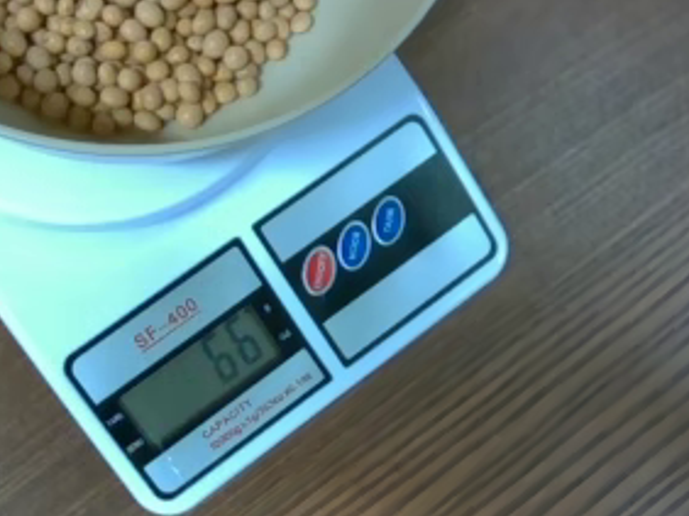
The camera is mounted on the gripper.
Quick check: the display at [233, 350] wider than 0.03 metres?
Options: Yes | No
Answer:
No
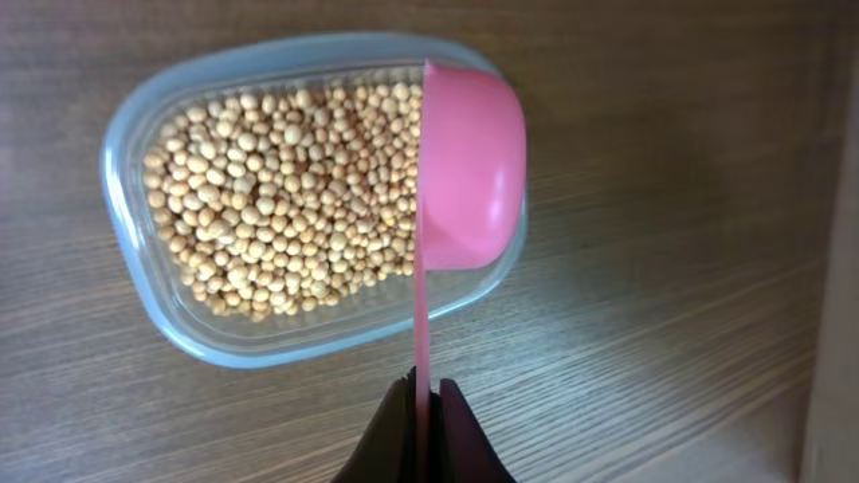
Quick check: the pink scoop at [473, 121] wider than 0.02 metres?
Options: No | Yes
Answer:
Yes
